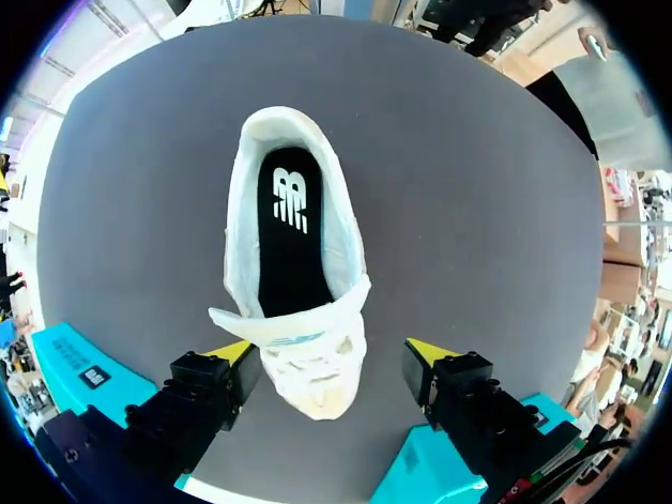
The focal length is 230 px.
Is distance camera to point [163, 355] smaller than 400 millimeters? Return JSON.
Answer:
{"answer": true}
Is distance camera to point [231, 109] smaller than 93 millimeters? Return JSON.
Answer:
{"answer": false}
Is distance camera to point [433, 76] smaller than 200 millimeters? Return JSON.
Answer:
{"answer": false}
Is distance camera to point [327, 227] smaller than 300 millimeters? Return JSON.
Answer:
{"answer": true}
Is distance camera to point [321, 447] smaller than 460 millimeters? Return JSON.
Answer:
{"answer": true}
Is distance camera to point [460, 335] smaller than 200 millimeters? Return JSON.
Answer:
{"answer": false}
